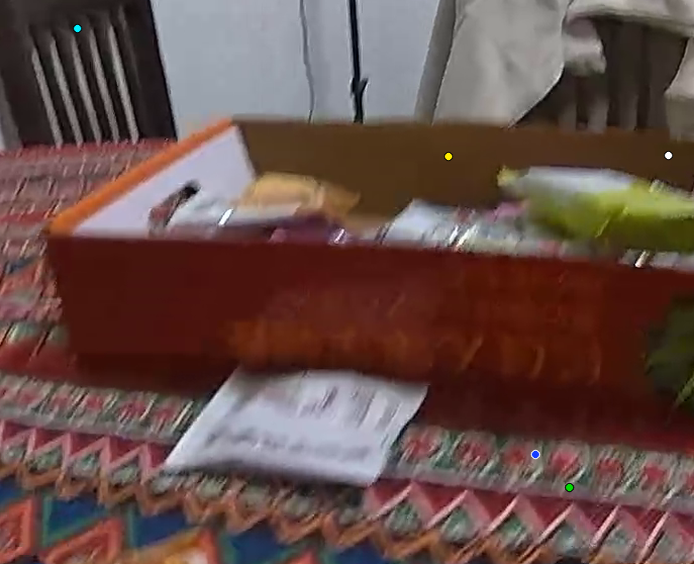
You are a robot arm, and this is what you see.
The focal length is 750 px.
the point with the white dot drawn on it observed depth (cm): 45
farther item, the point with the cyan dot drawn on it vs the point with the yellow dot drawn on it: point with the cyan dot drawn on it
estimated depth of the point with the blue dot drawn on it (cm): 27
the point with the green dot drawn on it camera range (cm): 25
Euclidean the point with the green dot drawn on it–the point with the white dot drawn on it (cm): 28
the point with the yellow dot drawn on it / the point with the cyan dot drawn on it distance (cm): 78
